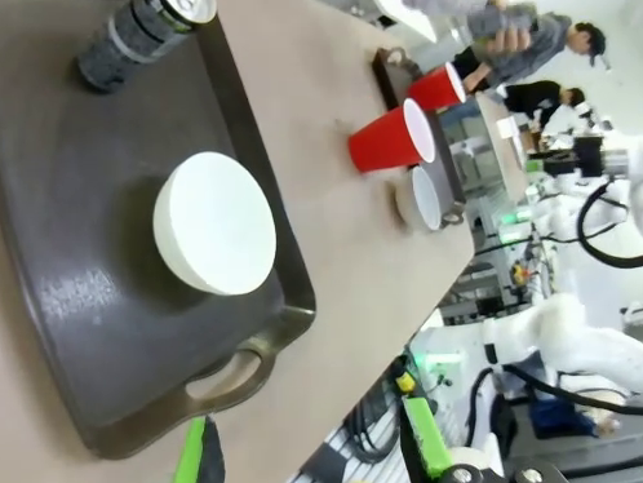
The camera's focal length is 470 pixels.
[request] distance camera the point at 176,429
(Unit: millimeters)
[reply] Estimated at 347 mm.
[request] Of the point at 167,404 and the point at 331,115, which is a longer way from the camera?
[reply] The point at 331,115 is further.
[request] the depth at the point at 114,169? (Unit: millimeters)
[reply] Close to 346 mm.
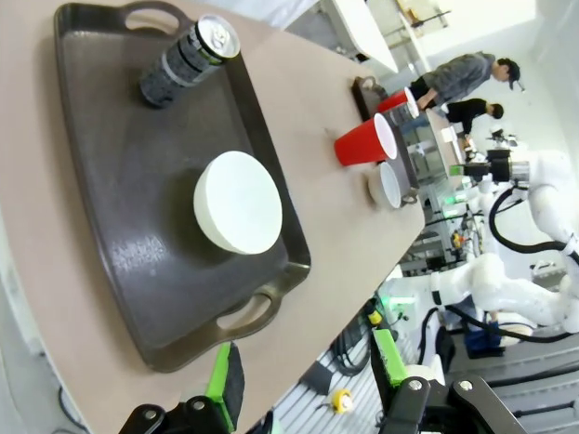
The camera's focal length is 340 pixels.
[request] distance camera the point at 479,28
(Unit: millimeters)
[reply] Estimated at 2855 mm.
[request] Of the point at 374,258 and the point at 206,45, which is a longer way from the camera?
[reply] The point at 374,258 is further.
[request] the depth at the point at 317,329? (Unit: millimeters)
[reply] Close to 535 mm.
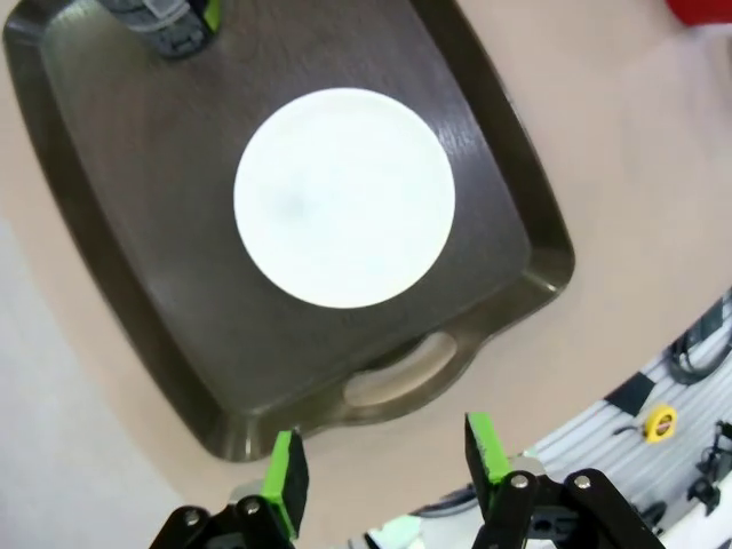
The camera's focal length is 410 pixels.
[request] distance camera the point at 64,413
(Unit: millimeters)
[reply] Estimated at 260 mm.
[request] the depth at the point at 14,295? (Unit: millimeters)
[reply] Close to 234 mm.
